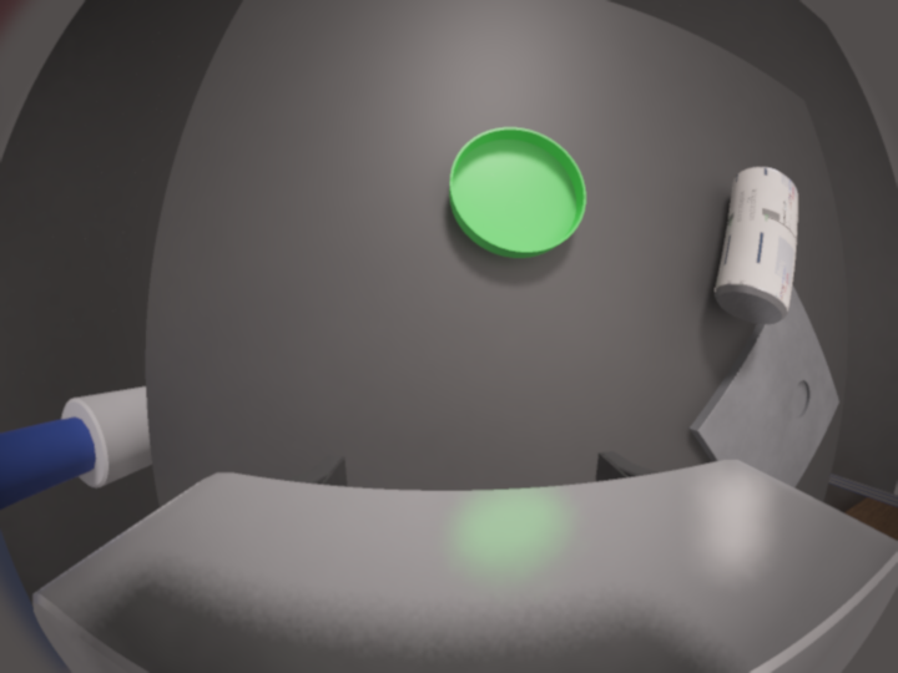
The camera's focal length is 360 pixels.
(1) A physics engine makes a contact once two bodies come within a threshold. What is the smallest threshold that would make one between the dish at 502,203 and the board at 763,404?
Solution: 0.18 meters
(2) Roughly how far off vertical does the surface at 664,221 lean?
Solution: 90 deg
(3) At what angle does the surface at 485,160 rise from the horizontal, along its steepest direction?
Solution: 0 deg
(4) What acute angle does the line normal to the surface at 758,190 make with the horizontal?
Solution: 34 deg
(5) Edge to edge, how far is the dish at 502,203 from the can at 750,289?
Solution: 0.12 meters
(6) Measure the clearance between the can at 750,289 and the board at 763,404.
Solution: 0.02 meters
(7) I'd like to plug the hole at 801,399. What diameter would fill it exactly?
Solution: 0.04 meters
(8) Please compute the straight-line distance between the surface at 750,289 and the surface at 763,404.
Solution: 0.13 meters
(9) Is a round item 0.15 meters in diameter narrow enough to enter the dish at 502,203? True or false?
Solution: false
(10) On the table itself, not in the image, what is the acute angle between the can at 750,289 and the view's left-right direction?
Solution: 66 deg
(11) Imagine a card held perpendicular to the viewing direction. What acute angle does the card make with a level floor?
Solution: 2 deg
